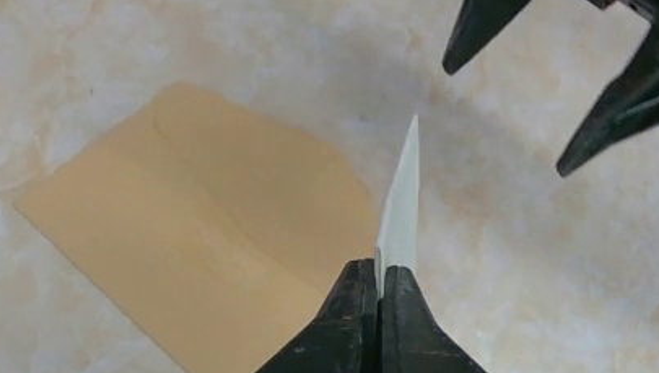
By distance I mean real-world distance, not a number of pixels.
The segment joining the spot at (12,324) and the spot at (656,85) has a length of 0.35 m.
The 3D distance between the spot at (461,129) and the spot at (192,298) comes to 0.23 m.
Of the spot at (573,80) and the spot at (12,324), nearest the camera position is the spot at (12,324).
Going straight from the spot at (622,333) to the spot at (573,80) covers 0.21 m.
The camera is separated from the spot at (381,342) by 0.10 m.
Of the spot at (656,85) and the spot at (622,333), the more remote from the camera is the spot at (622,333).
